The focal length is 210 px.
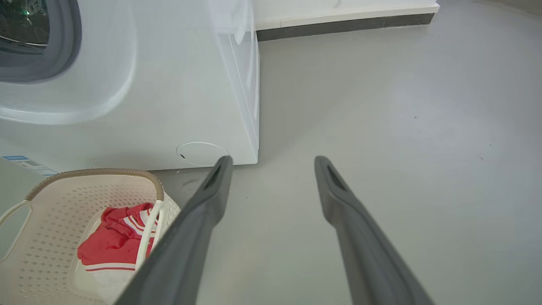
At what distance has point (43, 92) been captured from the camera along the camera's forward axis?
0.328 meters

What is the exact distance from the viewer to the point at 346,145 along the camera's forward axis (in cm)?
55.4

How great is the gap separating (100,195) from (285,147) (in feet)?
1.511

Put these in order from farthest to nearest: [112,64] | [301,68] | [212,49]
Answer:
[301,68] > [112,64] > [212,49]

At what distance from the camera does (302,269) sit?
16.04 inches

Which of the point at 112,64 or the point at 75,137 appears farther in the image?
the point at 75,137

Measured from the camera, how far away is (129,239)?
15.96 inches

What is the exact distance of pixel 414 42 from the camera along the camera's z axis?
2.470ft

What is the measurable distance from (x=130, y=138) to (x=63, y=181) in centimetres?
17.6

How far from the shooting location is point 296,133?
0.591 m

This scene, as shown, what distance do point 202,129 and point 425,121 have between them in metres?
0.592

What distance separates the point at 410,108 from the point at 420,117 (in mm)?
42

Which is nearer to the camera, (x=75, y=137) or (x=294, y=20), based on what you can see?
(x=75, y=137)

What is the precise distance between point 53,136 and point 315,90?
0.669 meters

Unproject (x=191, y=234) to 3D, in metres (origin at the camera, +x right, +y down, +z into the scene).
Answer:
(-0.026, 0.028, 0.067)

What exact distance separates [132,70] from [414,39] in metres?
0.934

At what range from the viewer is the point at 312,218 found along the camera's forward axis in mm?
459

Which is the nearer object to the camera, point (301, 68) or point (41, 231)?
point (41, 231)

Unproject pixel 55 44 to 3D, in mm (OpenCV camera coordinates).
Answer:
(-281, -138, 255)

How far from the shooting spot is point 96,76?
30.7 centimetres

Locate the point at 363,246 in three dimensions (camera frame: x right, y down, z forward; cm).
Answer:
(3.1, 3.2, 6.6)

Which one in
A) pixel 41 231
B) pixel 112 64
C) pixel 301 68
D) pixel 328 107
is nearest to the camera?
pixel 112 64

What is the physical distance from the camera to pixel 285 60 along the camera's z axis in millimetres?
780
